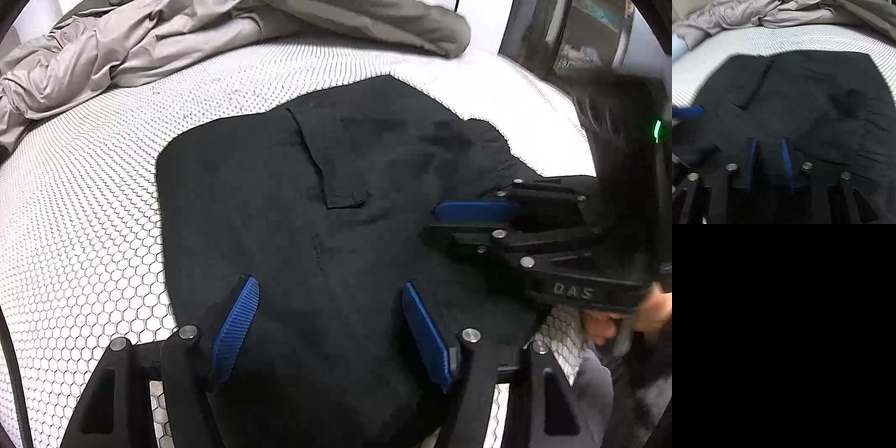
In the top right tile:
Of the spot at pixel 803,146 and the spot at pixel 732,23, which is a longer way from the camera? Answer in JSON.

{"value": "spot at pixel 732,23"}

Say which is nearer to the lens: the spot at pixel 784,19 or the spot at pixel 749,111. Answer in JSON.

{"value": "spot at pixel 749,111"}

The spot at pixel 803,146 and the spot at pixel 849,15: distance? Give it in centimetres. Answer in JSON.

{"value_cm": 54.5}

Say how far the spot at pixel 831,170 is from the spot at pixel 784,19. Give it in centimetres. Answer in JSON.

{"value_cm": 56.3}

Which one is closer to the lens, the spot at pixel 849,15 or the spot at pixel 831,170, in this image? Answer in JSON.

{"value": "spot at pixel 831,170"}

distance camera the spot at pixel 857,135
Give it in centimetres. Answer in JSON.

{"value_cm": 11.7}

